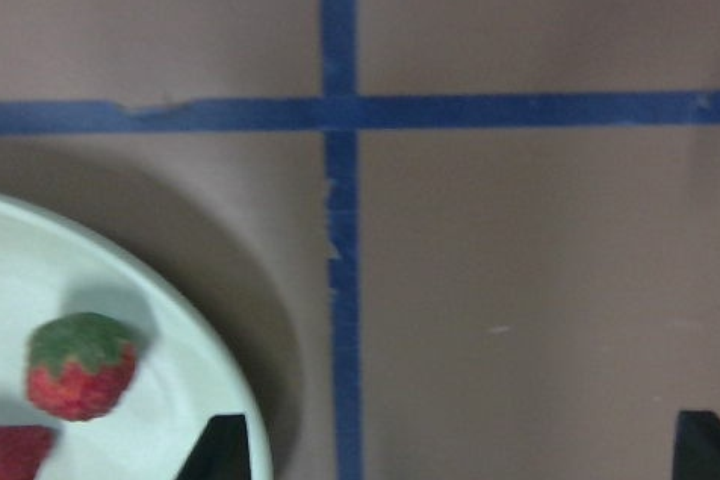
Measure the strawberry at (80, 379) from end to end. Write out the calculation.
True span ≈ 3.1 cm
Edges: (80, 314), (80, 420)
Span in pixels = 420 - 314 = 106 px
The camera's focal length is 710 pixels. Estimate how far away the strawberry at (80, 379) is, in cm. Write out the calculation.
Distance = focal length × true span / span in pixels = 710 × 3.1 / 106 = 20.8 cm
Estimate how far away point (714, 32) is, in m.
0.187
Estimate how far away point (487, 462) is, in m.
0.254
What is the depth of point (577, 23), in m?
0.186
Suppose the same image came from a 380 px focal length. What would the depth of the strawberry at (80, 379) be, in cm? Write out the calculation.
Distance = focal length × true span / span in pixels = 380 × 3.1 / 106 = 11.1 cm
